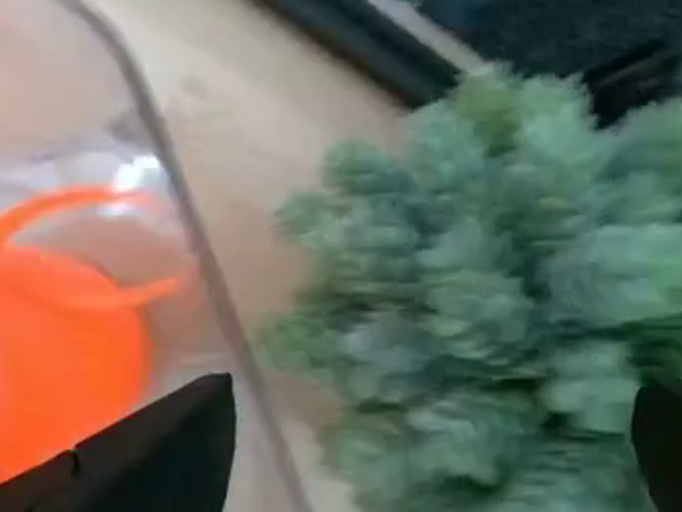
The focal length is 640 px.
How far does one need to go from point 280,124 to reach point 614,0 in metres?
0.132

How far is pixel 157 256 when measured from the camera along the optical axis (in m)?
0.218

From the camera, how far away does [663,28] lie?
0.237 meters

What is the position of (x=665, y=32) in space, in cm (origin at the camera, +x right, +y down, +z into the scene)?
(12.3, -8.5, 23.7)

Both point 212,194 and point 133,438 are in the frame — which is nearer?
point 133,438

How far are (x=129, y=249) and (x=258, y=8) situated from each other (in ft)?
0.299

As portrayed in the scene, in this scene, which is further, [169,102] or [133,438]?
[169,102]

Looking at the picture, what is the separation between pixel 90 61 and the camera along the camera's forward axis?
0.209 m

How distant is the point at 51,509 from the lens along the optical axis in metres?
0.061

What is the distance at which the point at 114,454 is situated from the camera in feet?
0.239

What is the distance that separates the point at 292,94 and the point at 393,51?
0.123 ft

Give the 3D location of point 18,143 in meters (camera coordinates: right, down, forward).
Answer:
(-0.102, -0.036, 0.207)

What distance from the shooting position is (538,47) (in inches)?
8.93

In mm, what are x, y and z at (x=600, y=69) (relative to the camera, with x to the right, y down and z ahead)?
(96, -69, 232)

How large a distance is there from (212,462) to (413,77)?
0.528ft

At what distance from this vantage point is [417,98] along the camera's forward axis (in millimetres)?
220

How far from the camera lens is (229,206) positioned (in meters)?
0.220

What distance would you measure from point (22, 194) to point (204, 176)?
0.188 feet

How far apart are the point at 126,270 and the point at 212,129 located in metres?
0.056

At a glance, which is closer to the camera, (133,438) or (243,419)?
(133,438)

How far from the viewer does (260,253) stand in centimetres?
22.4
